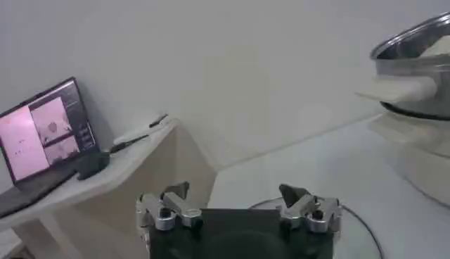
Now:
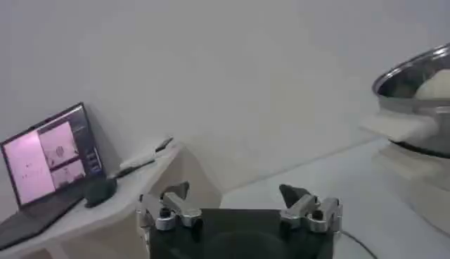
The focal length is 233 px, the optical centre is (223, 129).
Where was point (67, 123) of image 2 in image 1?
[58, 98]
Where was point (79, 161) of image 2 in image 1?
[72, 137]
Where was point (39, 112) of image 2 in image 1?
[30, 88]
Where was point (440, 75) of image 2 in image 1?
[442, 41]
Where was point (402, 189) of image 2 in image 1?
[396, 162]
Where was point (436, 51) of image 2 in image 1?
[441, 18]
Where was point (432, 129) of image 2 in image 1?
[431, 90]
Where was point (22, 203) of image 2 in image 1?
[17, 179]
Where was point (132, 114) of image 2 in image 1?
[125, 89]
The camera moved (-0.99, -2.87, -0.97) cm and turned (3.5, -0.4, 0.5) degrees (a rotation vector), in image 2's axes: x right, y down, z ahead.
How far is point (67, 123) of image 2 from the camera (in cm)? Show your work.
Same point in image 1: (58, 98)
Lens distortion: small
With the camera's turn undone = (58, 98) rotated by (-3.5, 0.4, -0.5) degrees = (61, 114)
Disparity in y = 114 - 123 = -9 px, too small to triangulate
Depth by eye: about 73.6 cm
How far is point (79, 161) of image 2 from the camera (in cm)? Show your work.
Same point in image 1: (72, 137)
Lens distortion: small
With the camera's turn undone = (72, 137) rotated by (-3.5, 0.4, -0.5) degrees = (74, 153)
Disparity in y = 153 - 161 = -8 px, too small to triangulate
Depth by eye: about 72.1 cm
